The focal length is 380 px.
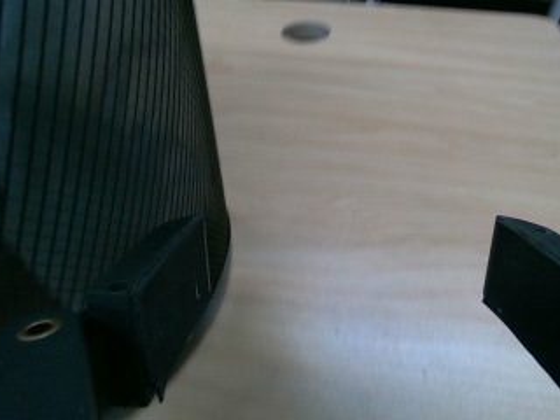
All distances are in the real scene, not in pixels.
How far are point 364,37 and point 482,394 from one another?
32.8 cm

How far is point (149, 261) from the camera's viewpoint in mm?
74

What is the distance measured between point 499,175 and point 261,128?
0.163 m

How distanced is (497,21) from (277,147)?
296mm

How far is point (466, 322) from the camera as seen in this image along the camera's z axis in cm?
16.6

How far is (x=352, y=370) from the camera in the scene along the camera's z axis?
15.8 centimetres

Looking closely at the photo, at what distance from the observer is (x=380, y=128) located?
0.874 feet

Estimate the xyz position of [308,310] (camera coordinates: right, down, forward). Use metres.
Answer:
(0.014, 0.047, 0.178)

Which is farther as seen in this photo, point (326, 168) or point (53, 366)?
point (326, 168)

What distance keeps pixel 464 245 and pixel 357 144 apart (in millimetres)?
101

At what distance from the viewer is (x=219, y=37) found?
0.385 m

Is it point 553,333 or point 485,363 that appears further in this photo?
point 485,363

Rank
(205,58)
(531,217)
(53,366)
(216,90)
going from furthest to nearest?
1. (205,58)
2. (216,90)
3. (531,217)
4. (53,366)

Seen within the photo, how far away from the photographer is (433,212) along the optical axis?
21.1 cm

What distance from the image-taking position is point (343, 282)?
0.186 metres

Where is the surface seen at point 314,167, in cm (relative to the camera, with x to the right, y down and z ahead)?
(2.2, -2.8, 24.5)

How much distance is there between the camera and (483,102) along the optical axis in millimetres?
280
